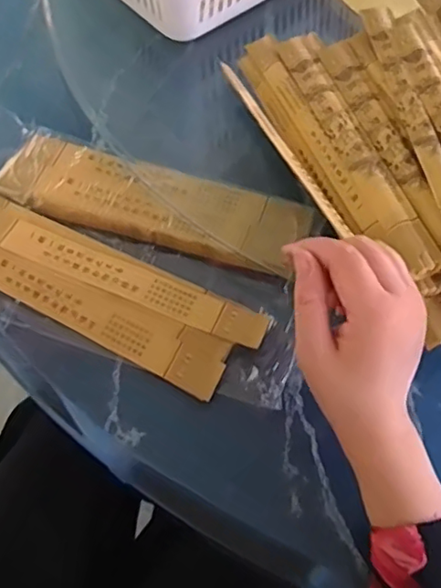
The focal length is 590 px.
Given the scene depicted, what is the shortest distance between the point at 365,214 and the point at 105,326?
8.60 inches

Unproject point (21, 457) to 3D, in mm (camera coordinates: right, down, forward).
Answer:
(-232, 191, 698)

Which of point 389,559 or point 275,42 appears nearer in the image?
point 389,559

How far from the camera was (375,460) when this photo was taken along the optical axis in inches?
13.76

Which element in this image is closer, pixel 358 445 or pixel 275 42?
pixel 358 445

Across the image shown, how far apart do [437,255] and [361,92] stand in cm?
16.0

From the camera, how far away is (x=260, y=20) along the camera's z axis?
603mm

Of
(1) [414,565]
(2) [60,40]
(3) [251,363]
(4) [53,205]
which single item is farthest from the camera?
(2) [60,40]

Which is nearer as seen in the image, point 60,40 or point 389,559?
point 389,559

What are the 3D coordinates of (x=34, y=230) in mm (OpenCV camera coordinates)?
(-154, -52, 490)

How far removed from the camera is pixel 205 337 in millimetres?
452

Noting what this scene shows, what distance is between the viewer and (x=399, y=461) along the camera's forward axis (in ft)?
1.150

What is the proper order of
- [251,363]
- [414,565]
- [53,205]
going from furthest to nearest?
1. [53,205]
2. [251,363]
3. [414,565]

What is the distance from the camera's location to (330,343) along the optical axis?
34.6 centimetres

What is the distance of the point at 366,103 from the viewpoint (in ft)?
1.586

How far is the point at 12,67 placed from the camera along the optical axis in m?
0.588

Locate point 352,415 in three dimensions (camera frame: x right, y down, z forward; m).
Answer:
(0.078, 0.072, 0.349)

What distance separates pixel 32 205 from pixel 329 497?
0.332 metres

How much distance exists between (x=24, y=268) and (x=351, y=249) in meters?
0.269

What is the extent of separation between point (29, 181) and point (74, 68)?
0.148m

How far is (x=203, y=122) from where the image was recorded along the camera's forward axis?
0.655 meters

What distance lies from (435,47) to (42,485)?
1.962 ft

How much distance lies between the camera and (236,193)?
49.7 centimetres
